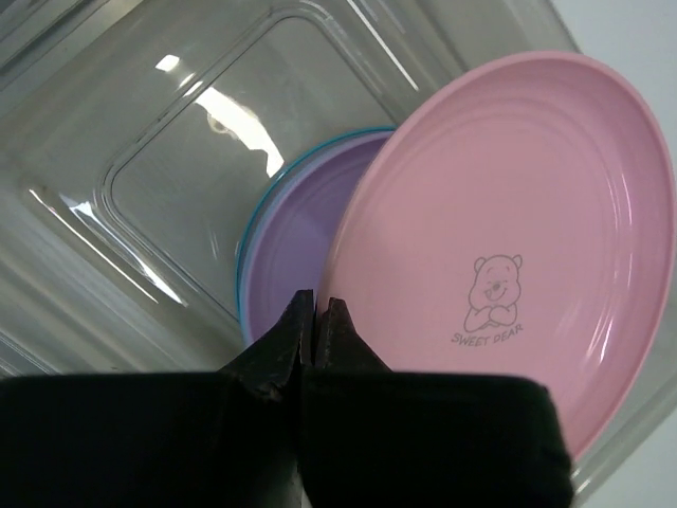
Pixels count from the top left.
| measured depth of point [55, 230] (mm) | 251 |
| true distance point [347, 468] to point [624, 50] (mm) | 405 |
| point [50, 75] z-depth (mm) | 235 |
